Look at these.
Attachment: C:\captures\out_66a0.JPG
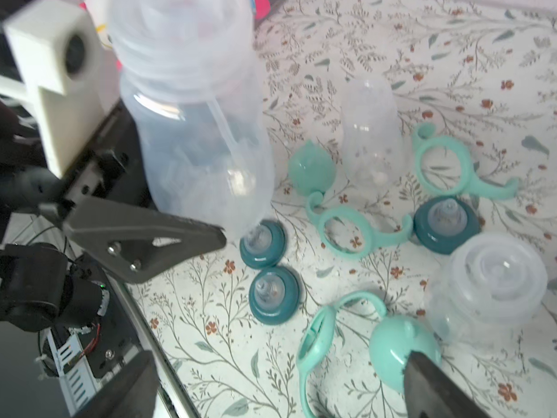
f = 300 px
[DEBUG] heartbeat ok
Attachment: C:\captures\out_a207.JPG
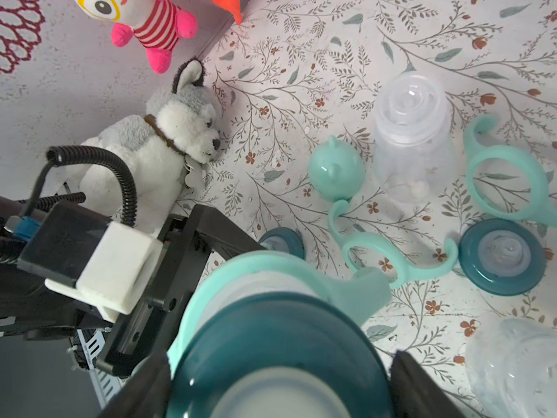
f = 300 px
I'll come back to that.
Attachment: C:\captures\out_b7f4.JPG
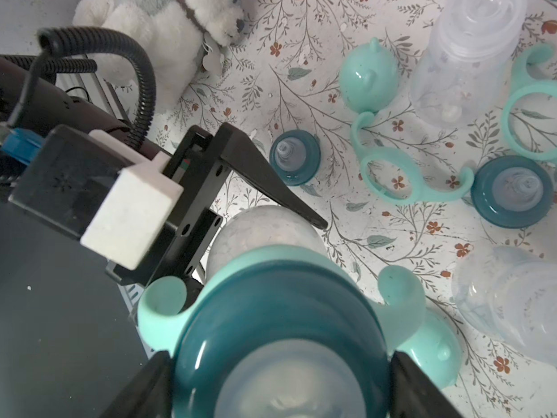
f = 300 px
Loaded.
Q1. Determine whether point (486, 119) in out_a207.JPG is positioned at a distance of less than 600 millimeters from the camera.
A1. yes

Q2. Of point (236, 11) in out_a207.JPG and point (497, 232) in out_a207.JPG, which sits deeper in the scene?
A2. point (236, 11) in out_a207.JPG

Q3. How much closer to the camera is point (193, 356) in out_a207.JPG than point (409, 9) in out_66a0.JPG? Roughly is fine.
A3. 465 millimeters

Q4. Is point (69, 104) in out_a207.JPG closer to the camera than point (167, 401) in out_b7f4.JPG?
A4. no

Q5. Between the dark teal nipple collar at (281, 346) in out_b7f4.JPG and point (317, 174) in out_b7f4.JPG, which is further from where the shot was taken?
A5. point (317, 174) in out_b7f4.JPG

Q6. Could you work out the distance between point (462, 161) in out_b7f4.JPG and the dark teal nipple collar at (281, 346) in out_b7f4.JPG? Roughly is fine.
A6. 326 millimeters

